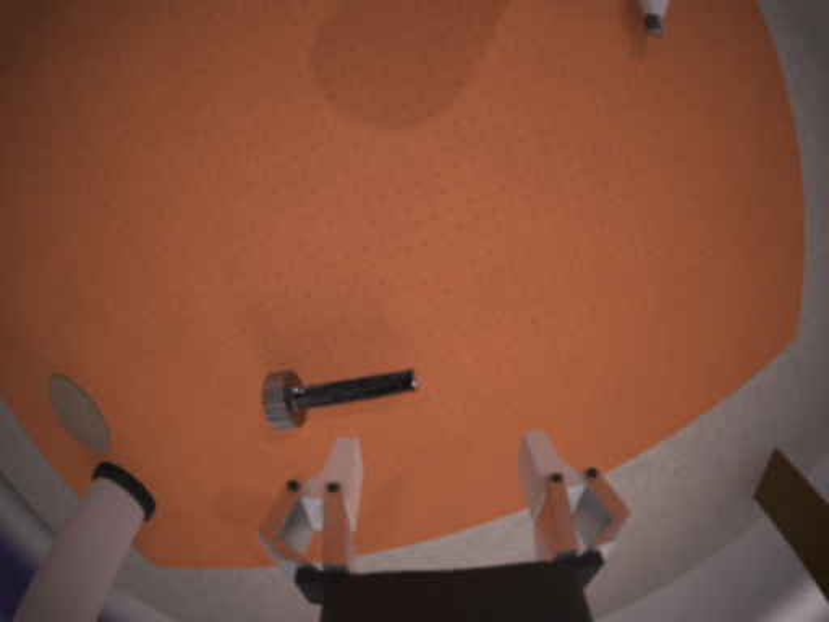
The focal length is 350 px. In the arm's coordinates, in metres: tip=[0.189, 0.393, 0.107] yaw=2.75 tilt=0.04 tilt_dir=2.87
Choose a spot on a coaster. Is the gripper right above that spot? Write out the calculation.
Coaster: pixel (78, 413)
Going straight down, the gripper lands at: (426, 354)
Error right in the image ≈ -0.364 m
Error up in the image ≈ -0.074 m
Image right, in the arm's axes = (cos(yaw), sin(yaw)) = (cos(2.75), sin(2.75)) = (-0.924, 0.382)
Image up, in the arm's axes = (-sin(yaw), cos(yaw)) = (-0.382, -0.924)
Move = error right × image right + error up × image up = -0.364 × (-0.924, 0.382) + (-0.074) × (-0.382, -0.924) = (0.365, -0.071) m
Target = tip + move = (0.189, 0.393) + (0.365, -0.071) = (0.554, 0.322) m
Length of the move = √(0.365² + (-0.071)²) = 0.372 m
Lined up (within 0.02 m)? 0.372 ≥ 0.02, so no
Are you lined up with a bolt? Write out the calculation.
Bolt: pixel (295, 399)
Going straight down, the gripper lands at: (426, 354)
Error right in the image ≈ -0.084 m
Error up in the image ≈ -0.016 m
Image right, in the arm's axes = (cos(yaw), sin(yaw)) = (cos(2.75), sin(2.75)) = (-0.924, 0.382)
Image up, in the arm's axes = (-sin(yaw), cos(yaw)) = (-0.382, -0.924)
Move = error right × image right + error up × image up = -0.084 × (-0.924, 0.382) + (-0.016) × (-0.382, -0.924) = (0.084, -0.017) m
Target = tip + move = (0.189, 0.393) + (0.084, -0.017) = (0.273, 0.376) m
Length of the move = √(0.084² + (-0.017)²) = 0.086 m
Lined up (within 0.02 m)? 0.086 ≥ 0.02, so no
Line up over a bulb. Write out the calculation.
Bulb: pixel (653, 17)
Going straight down, the gripper lands at: (426, 354)
Error right in the image ≈ 0.146 m
Error up in the image ≈ 0.233 m
Image right, in the arm's axes = (cos(yaw), sin(yaw)) = (cos(2.75), sin(2.75)) = (-0.924, 0.382)
Image up, in the arm's axes = (-sin(yaw), cos(yaw)) = (-0.382, -0.924)
Move = error right × image right + error up × image up = 0.146 × (-0.924, 0.382) + 0.233 × (-0.382, -0.924) = (-0.224, -0.160) m
Target = tip + move = (0.189, 0.393) + (-0.224, -0.160) = (-0.035, 0.233) m
Length of the move = √((-0.224)² + (-0.160)²) = 0.275 m
Already lined up (within 0.02 m)? 0.275 ≥ 0.02, so no
